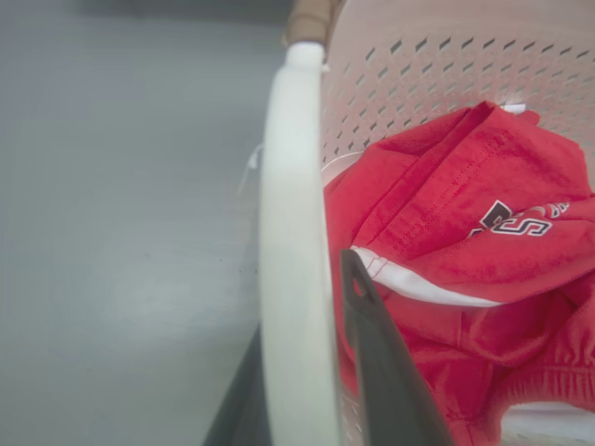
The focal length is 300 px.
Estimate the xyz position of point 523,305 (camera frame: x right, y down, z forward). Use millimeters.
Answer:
(119, 43, 146)

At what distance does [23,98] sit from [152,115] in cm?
8.0

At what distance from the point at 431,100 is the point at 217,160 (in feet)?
0.47

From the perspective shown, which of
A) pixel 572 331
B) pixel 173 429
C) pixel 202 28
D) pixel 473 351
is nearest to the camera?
pixel 572 331

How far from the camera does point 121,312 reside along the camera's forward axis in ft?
0.64

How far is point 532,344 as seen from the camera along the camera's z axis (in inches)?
5.41

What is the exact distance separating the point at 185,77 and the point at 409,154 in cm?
16.4

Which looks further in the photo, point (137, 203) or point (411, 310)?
point (137, 203)

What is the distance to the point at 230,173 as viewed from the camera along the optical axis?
218mm

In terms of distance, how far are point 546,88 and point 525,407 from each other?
190mm

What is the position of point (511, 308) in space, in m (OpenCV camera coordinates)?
(0.114, 0.046, 0.148)

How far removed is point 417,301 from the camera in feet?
0.55

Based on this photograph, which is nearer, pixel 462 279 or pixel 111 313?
pixel 462 279

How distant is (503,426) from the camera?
0.497ft

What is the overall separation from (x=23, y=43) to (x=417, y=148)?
10.64 inches

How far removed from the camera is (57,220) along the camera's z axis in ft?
0.66

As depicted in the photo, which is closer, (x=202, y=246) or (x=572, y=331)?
(x=572, y=331)

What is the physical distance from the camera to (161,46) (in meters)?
0.23

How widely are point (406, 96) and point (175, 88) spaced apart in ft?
0.51

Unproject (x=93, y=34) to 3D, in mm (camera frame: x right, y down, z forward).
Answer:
(-139, -129, 222)

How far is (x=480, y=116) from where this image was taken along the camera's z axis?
6.52 inches

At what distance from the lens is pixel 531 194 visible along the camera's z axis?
162 millimetres

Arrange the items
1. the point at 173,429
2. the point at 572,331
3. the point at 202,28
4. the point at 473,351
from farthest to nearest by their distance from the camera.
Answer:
the point at 202,28 → the point at 173,429 → the point at 473,351 → the point at 572,331
